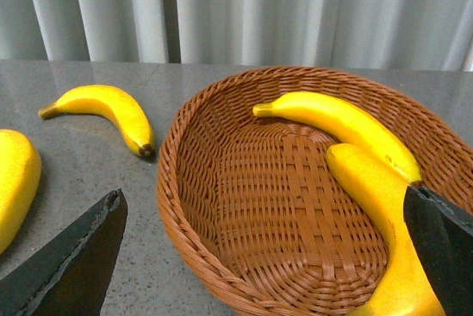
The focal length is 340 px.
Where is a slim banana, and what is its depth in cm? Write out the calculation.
Location: (328, 113)
Opposite edges: (277, 98), (413, 156)
Size in the image = sqrt((413 - 277)^2 + (156 - 98)^2) = 148 px
Actual size ≈ 15.7 cm
Depth = focal length * actual size / size in the image = 340 * 15.7 / 148 = 36.1 cm
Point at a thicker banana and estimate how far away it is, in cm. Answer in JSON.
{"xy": [403, 297], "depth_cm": 18.3}
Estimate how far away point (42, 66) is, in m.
0.61
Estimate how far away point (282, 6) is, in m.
0.62
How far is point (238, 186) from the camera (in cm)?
32.1
